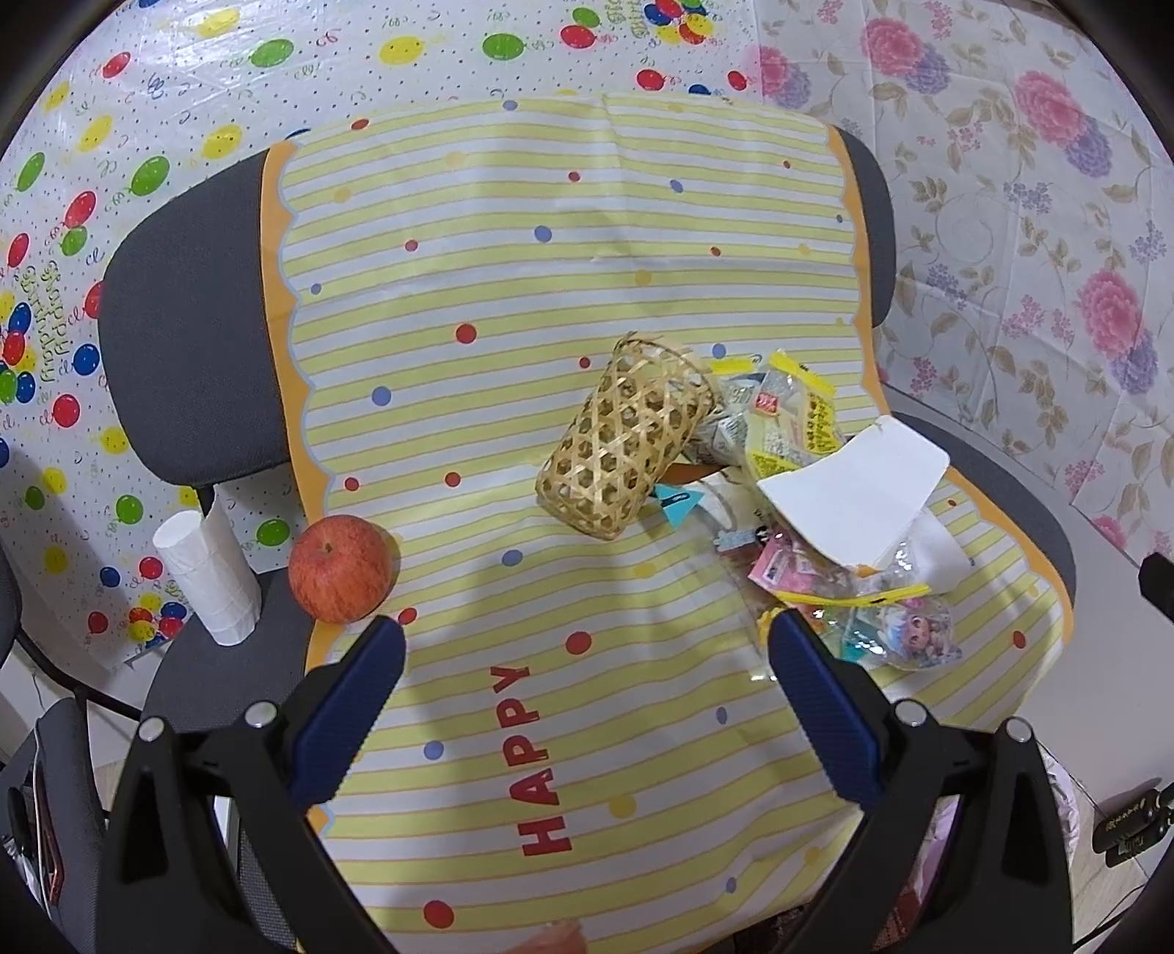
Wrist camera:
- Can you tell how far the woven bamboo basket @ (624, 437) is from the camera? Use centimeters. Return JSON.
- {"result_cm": 28.4}
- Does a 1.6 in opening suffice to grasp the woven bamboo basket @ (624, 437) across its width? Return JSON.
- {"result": false}
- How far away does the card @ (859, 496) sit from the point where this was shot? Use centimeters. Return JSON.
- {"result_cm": 24.8}
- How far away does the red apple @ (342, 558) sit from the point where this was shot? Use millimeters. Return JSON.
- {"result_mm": 263}
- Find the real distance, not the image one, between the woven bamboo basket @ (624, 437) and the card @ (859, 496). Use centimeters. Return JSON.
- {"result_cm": 15.7}
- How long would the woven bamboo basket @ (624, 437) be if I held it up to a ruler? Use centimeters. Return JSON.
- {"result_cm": 14.1}
